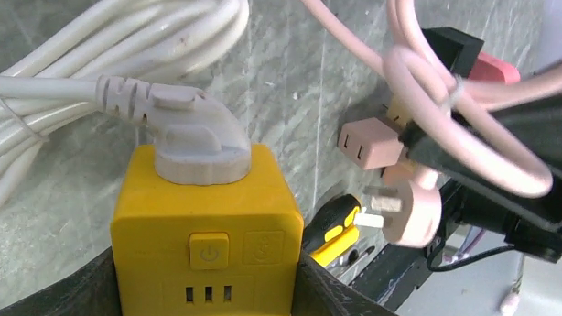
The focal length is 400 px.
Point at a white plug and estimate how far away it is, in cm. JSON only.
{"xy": [201, 137], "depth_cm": 12.8}
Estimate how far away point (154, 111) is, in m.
0.129
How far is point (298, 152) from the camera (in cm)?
31.3
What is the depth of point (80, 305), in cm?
9.6
